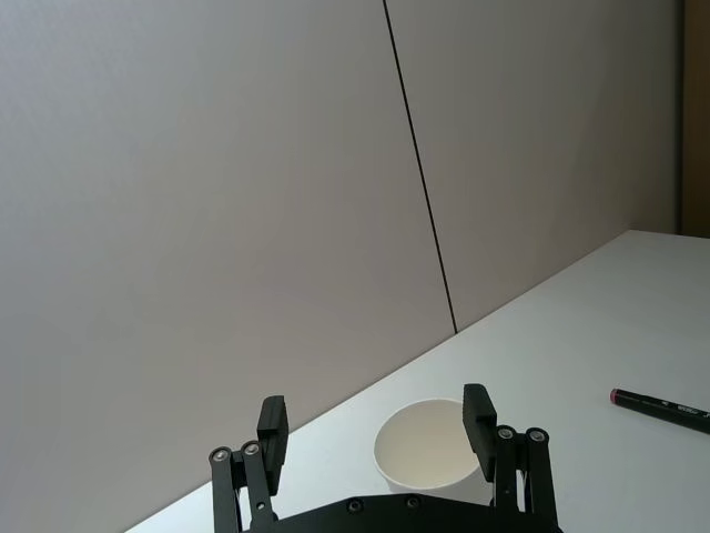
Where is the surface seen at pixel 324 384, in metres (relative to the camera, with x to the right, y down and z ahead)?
(-0.040, 0.153, 0.535)

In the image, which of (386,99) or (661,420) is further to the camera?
(386,99)

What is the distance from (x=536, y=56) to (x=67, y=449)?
0.725 metres

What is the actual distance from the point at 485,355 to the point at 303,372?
9.13 inches

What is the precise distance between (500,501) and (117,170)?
391mm

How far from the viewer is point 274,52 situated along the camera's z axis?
43.5 cm

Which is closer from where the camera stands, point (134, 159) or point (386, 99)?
point (134, 159)

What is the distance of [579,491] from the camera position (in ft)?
1.190

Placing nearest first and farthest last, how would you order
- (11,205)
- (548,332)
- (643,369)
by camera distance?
(11,205)
(643,369)
(548,332)

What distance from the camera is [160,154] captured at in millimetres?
401

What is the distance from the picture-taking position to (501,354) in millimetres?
554

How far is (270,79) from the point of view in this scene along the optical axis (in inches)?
17.24

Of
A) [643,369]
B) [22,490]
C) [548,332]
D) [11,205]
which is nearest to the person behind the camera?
[11,205]

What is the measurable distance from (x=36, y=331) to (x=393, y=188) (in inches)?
15.32

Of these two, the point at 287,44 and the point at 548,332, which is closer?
the point at 287,44

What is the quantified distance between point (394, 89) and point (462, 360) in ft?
1.131

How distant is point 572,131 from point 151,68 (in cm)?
59.0

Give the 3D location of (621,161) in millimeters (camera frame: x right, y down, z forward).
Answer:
(454, -169, 743)

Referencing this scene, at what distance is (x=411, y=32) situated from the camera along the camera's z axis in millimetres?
506

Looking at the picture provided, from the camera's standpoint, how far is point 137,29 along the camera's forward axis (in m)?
0.374

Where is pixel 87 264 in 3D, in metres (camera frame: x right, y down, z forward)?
(-0.241, 0.004, 0.387)

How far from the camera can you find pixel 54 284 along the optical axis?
37.8 centimetres

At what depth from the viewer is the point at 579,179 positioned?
69.9 centimetres
